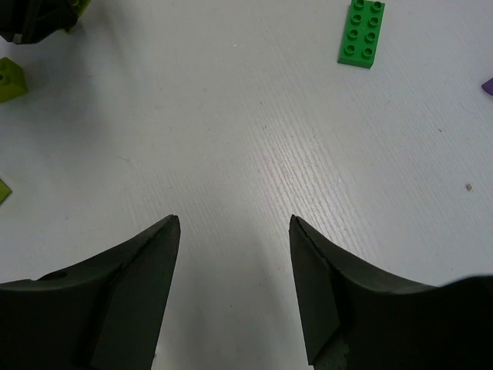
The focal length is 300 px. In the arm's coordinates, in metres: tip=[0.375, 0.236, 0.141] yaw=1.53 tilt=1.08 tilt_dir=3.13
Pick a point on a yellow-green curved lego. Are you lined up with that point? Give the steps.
Yellow-green curved lego: pixel (12, 82)
Going straight down, the gripper lands at: (247, 234)
Offset right in the picture ≈ -0.233 m
Offset up in the picture ≈ 0.145 m
Picture right, in the arm's axes = (cos(yaw), sin(yaw)) = (cos(1.53), sin(1.53)) = (0.041, 0.999)
Picture up, in the arm's axes = (-sin(yaw), cos(yaw)) = (-0.999, 0.041)
Move = offset right × picture right + offset up × picture up = -0.233 × (0.041, 0.999) + 0.145 × (-0.999, 0.041) = (-0.154, -0.227) m
Target = tip + move = (0.375, 0.236) + (-0.154, -0.227) = (0.221, 0.009) m
Length of the move = √((-0.154)² + (-0.227)²) = 0.274 m
Lined up (within 0.02 m)? 0.274 ≥ 0.02, so no
